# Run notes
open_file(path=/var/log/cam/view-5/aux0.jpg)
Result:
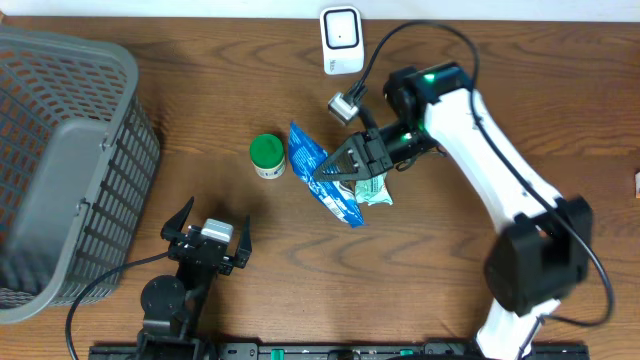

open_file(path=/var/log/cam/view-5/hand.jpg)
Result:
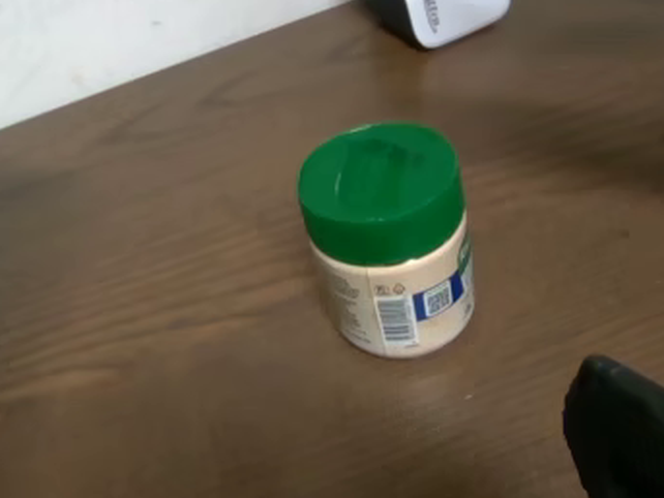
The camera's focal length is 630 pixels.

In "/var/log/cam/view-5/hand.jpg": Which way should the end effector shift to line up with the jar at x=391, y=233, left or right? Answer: Right.
